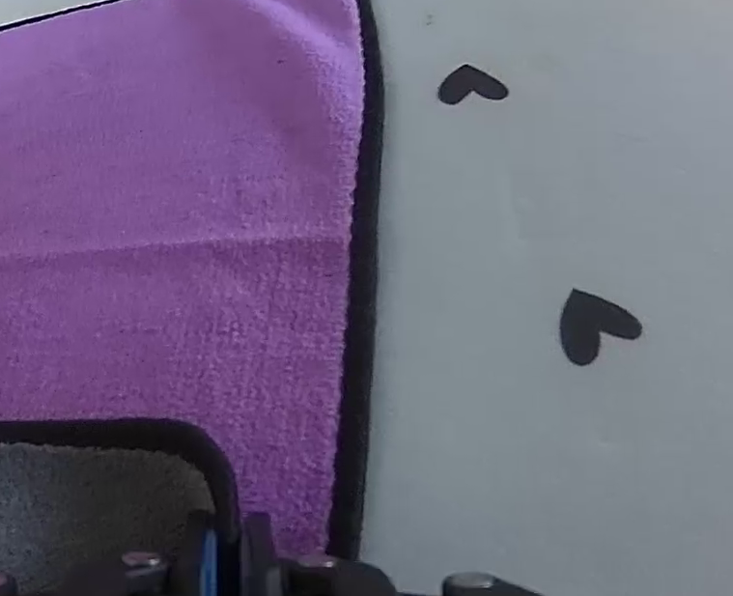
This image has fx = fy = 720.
In this picture, how far from the camera is the point at (478, 223)? [millimeters] Number only.
229

In this picture, how far from the camera is the point at (99, 46)? [millimeters] Number only.
322

In this picture, how far from the camera is the point at (713, 523)? [millimeters] Number only.
162

In this picture, how far from the camera is the point at (228, 40)? [millimeters] Number only.
302

In this picture, how far from the camera is the point at (155, 87)? [millimeters] Number only.
291

